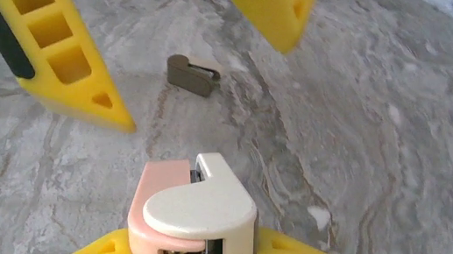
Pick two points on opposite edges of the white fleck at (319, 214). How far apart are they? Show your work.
True size ≈ 1.8 cm
Endpoints: (315, 206), (326, 225)
Size in the image = √((326 − 315)² + (225 − 206)²) = 22 px
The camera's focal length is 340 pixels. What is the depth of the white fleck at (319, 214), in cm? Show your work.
Distance from the camera = focal length × true size / size in the image = 340 × 1.8 / 22 = 27.8 cm
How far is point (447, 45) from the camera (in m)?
0.498
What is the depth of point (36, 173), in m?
0.316
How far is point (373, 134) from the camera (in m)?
0.365
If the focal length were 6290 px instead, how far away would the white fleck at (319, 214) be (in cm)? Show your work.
Distance from the camera = focal length × true size / size in the image = 6290 × 1.8 / 22 = 514.6 cm
